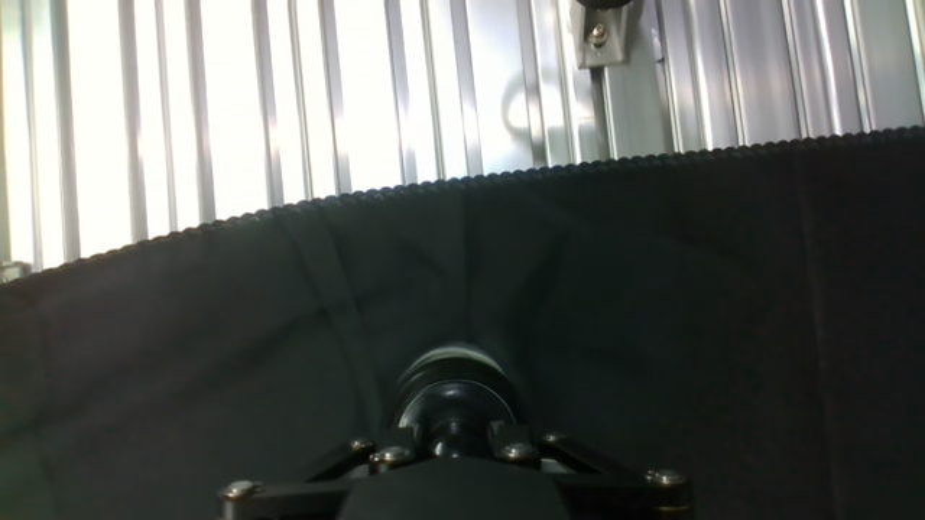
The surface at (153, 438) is 0.0 cm above the table.
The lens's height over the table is 38.2 cm.
